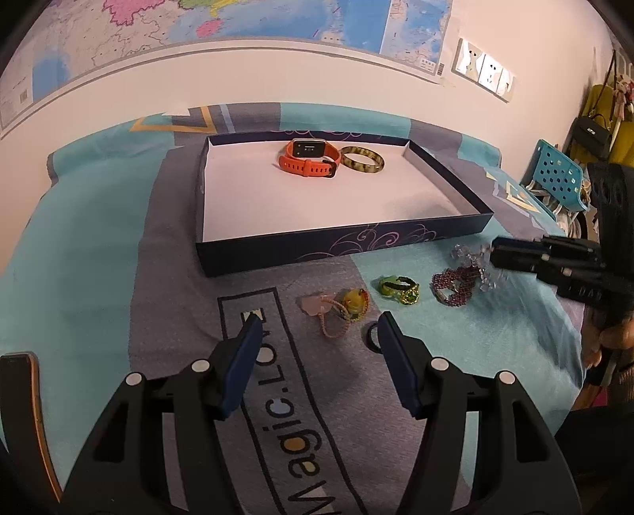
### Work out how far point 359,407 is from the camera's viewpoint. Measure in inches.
4.5 inches.

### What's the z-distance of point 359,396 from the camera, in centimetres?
Depth: 11.9 centimetres.

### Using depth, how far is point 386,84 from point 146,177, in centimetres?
Roughly 41.2 centimetres in a straight line.

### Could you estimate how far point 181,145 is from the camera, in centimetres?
That's 30.6 centimetres.

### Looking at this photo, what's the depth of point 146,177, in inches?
Maybe 8.9 inches.

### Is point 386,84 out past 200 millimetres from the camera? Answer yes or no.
yes

